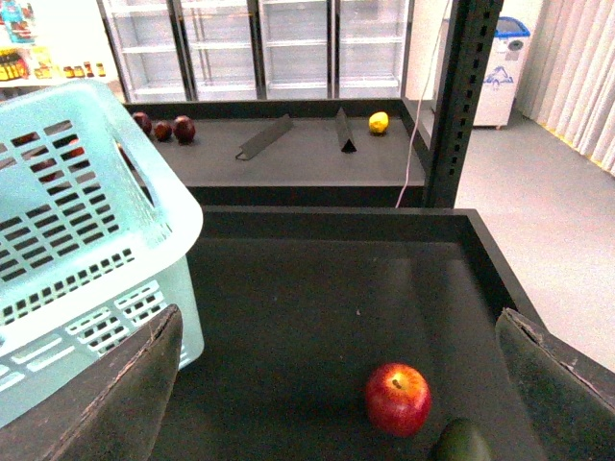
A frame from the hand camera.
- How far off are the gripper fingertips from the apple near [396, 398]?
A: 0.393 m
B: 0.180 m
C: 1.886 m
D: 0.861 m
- A
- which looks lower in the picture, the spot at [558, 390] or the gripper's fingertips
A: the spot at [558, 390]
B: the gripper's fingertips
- A
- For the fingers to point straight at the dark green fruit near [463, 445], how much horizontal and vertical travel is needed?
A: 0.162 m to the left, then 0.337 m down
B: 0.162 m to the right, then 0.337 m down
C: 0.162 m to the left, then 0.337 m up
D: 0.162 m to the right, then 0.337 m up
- B
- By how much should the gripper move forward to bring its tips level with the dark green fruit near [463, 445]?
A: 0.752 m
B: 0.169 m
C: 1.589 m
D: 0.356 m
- B
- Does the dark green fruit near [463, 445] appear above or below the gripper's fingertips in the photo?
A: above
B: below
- B
